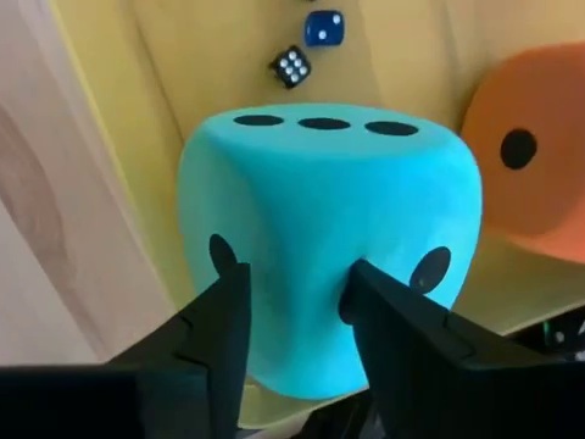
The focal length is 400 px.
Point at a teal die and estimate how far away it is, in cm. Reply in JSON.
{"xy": [327, 184], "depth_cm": 9.8}
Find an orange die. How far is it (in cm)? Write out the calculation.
Location: (562, 128)
Opposite edges: (561, 44), (561, 257)
Size in the image = 257 − 44 = 213 px
Physical size ≈ 8.0 cm
Depth = focal length × physical size / size in the image = 400 × 8.0 / 213 = 15.0 cm
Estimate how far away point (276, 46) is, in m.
0.173
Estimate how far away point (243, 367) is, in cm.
8.8
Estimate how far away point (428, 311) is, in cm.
7.8
